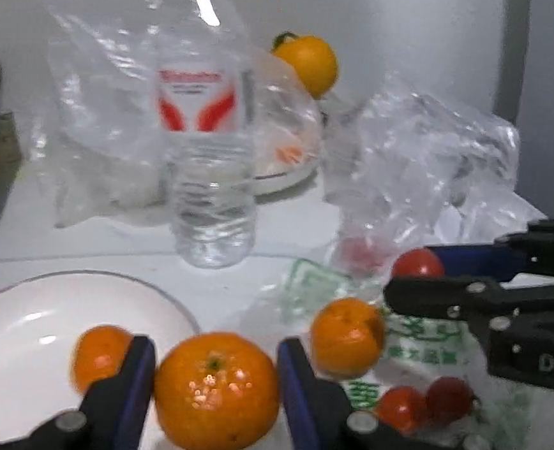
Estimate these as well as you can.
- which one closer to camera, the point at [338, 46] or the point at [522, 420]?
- The point at [522, 420]
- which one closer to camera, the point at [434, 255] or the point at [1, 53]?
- The point at [434, 255]
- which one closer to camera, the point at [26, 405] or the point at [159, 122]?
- The point at [26, 405]
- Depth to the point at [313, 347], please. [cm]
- 21.0 centimeters
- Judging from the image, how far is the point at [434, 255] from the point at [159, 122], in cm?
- 19.2 centimeters
